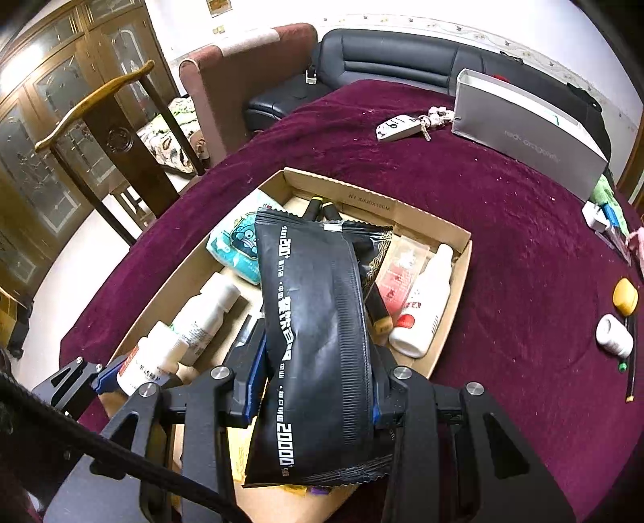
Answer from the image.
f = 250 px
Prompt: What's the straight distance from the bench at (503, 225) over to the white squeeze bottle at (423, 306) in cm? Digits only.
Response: 17.0

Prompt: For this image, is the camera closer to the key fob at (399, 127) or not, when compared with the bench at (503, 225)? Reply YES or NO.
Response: NO

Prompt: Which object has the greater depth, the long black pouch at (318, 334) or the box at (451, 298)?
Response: box

